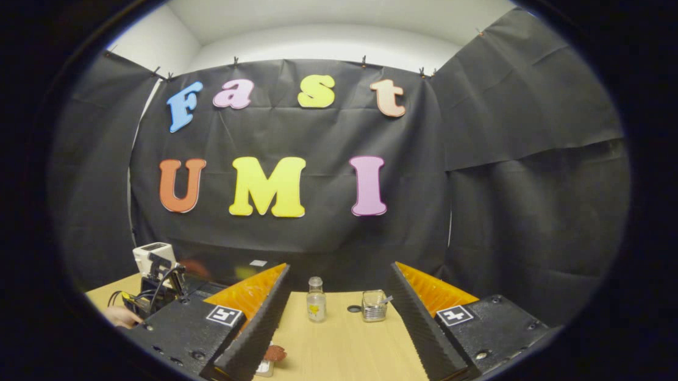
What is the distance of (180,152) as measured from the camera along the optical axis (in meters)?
0.75

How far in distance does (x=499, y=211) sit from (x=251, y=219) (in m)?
1.05

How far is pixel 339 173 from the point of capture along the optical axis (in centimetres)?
88.6

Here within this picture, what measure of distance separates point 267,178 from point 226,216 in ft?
0.94

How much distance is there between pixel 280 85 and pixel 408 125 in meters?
0.74

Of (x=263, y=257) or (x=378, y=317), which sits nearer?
(x=378, y=317)

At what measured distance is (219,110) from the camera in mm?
818

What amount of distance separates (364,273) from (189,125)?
125.5 centimetres

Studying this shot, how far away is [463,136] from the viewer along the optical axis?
2.523 ft

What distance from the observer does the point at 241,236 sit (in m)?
0.80

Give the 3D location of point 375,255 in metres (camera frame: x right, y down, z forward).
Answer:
(0.169, 0.340, 0.855)

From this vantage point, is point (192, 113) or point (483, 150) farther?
point (192, 113)

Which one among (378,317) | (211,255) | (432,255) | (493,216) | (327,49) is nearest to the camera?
(378,317)

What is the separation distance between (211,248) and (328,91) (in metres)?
1.09

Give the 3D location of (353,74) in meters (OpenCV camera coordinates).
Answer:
(0.086, -0.785, 0.971)

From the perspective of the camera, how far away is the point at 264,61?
0.88m

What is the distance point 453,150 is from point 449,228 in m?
0.45

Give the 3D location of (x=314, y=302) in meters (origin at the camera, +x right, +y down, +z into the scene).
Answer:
(-0.073, 0.375, 0.490)

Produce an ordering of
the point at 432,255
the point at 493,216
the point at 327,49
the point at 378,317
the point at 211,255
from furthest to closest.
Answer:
the point at 327,49
the point at 432,255
the point at 211,255
the point at 493,216
the point at 378,317

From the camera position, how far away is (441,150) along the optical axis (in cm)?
92.6

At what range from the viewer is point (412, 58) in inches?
45.00

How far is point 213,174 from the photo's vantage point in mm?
797

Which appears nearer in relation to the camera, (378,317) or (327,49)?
(378,317)
